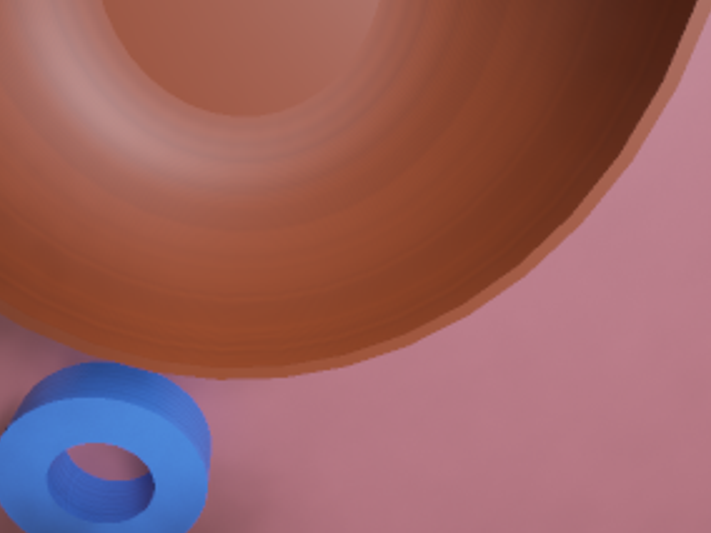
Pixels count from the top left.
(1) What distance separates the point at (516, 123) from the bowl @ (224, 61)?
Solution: 6.8 centimeters
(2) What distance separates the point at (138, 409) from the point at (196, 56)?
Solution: 9.4 centimeters
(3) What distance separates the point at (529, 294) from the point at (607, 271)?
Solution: 2.3 centimeters
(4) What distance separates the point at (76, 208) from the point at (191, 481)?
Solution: 8.9 centimeters
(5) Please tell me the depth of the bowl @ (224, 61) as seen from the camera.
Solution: 14.5 centimeters
